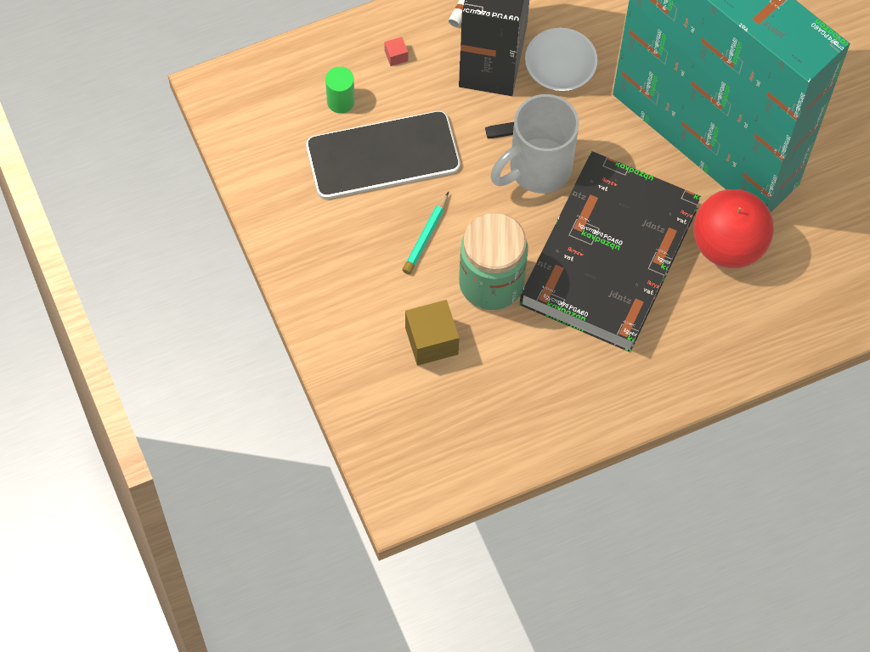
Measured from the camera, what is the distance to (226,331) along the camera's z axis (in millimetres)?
3347

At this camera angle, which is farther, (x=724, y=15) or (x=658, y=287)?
(x=658, y=287)

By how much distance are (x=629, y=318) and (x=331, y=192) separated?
348 mm

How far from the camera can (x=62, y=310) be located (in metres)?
1.819

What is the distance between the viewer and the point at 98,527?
322.3cm

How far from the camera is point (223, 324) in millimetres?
3351

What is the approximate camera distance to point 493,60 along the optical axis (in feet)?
7.779

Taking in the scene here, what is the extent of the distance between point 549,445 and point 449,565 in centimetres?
96.3

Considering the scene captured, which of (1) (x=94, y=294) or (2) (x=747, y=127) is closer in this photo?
(2) (x=747, y=127)

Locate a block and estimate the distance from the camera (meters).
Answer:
[396, 51], 2.432 meters

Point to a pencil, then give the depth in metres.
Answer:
(425, 236), 2.356 metres

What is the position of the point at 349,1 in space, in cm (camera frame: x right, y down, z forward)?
(-13.7, -52.3, 357.6)

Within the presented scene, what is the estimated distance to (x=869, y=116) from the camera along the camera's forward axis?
243.0 cm

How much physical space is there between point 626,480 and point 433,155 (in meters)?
0.999

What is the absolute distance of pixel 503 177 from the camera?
7.737ft

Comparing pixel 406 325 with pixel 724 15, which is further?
pixel 406 325

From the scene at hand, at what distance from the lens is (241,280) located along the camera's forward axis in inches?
133.07

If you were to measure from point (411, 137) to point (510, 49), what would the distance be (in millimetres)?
149

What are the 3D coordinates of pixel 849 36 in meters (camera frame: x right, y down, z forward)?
(0.460, -0.322, 2.470)
